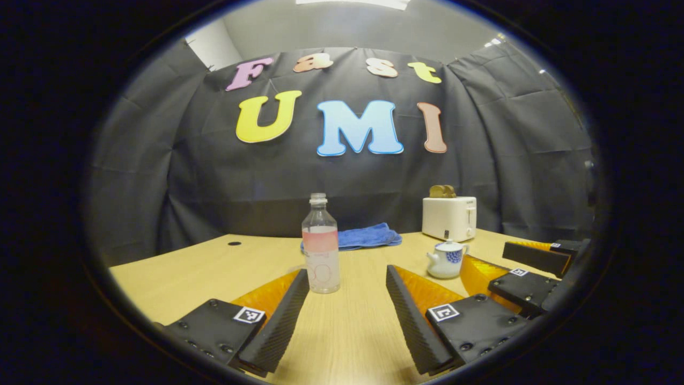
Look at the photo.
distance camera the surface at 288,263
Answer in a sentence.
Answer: From where the picture was taken, the surface at 288,263 is about 37 cm away.
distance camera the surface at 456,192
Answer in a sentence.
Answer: From where the picture was taken, the surface at 456,192 is about 63 cm away.
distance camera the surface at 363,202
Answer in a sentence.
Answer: From where the picture was taken, the surface at 363,202 is about 61 cm away.
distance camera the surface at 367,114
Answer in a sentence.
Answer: From where the picture was taken, the surface at 367,114 is about 62 cm away.
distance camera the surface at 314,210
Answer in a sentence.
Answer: From where the picture was taken, the surface at 314,210 is about 25 cm away.
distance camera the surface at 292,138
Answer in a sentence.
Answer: From where the picture was taken, the surface at 292,138 is about 60 cm away.
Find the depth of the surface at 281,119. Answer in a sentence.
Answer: The surface at 281,119 lies at roughly 59 cm from the camera.
